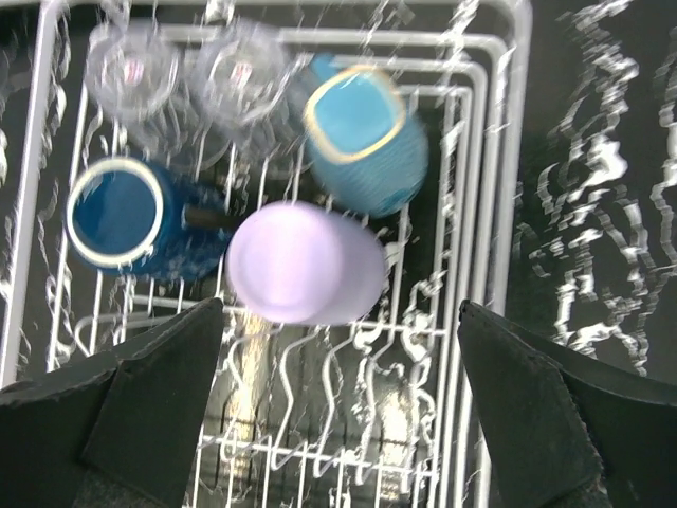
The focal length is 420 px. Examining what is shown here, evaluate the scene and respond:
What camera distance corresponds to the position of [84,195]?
0.273m

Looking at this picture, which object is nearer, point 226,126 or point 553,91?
point 226,126

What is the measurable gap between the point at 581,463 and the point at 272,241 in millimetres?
160

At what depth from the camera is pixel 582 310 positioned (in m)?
0.332

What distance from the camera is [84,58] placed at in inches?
15.41

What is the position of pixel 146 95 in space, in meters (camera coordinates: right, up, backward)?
(-0.130, 0.108, -0.272)

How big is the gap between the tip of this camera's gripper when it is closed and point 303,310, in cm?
5.7

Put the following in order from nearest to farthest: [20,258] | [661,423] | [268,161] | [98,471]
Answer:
[661,423] → [98,471] → [268,161] → [20,258]

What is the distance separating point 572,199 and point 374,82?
0.207 metres

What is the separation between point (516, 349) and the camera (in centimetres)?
9.9

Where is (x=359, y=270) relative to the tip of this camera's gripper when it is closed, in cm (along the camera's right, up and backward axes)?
(1.1, 1.3, -8.8)

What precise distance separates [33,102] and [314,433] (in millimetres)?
410

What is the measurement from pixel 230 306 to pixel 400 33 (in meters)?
0.281

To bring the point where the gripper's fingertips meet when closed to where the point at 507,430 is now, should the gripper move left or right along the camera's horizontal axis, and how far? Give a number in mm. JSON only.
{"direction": "right", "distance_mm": 44}

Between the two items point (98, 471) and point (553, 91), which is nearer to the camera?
point (98, 471)

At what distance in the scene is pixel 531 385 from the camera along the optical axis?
0.301 ft

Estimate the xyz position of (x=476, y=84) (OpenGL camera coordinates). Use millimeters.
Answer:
(113, 147, -348)

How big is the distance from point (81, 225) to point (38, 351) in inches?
7.73

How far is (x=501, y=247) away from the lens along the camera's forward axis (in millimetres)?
341

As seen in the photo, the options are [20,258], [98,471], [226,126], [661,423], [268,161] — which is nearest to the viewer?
[661,423]

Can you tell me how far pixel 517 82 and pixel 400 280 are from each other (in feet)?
0.634

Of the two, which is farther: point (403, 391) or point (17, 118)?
point (17, 118)

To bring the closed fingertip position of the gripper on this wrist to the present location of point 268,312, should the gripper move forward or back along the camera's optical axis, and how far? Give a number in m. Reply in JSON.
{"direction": "forward", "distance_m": 0.057}

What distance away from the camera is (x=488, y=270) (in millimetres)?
341

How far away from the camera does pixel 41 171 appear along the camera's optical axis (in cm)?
39.3

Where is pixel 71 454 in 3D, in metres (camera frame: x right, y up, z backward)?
(-0.045, -0.032, -0.068)

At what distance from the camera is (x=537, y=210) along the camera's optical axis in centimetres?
33.8
